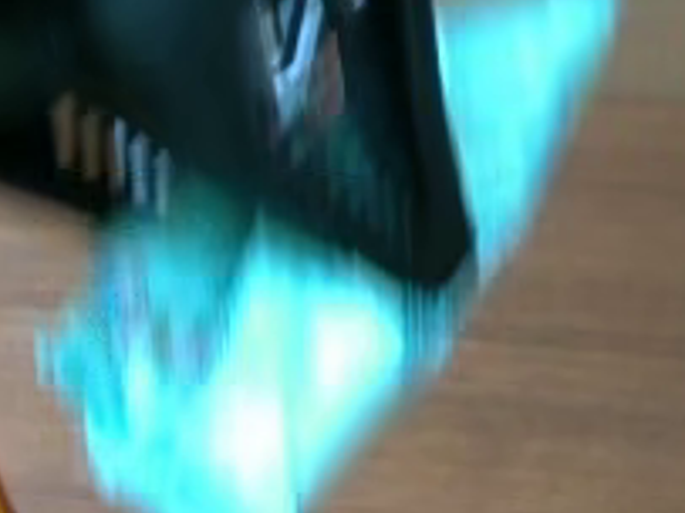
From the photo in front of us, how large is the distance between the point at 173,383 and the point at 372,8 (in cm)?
6.8

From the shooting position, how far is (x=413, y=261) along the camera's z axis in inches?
7.49

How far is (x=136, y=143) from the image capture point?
159 millimetres

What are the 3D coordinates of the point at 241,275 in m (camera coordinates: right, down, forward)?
(-0.016, 0.003, 0.186)

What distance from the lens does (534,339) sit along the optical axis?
1.414 feet

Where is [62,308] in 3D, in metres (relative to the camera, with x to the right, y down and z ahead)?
(-0.114, 0.020, 0.473)

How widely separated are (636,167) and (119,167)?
418mm

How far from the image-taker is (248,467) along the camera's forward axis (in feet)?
0.590

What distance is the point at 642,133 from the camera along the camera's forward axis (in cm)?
57.4

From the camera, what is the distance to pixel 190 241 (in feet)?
0.612

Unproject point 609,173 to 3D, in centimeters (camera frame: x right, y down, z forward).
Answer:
(13.5, -4.2, 54.0)

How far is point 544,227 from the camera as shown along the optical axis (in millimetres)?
499

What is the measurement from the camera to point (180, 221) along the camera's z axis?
0.607 ft

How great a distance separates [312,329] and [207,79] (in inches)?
2.01

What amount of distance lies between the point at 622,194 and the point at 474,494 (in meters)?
0.213

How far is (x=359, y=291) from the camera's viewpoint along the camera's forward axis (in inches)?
7.39
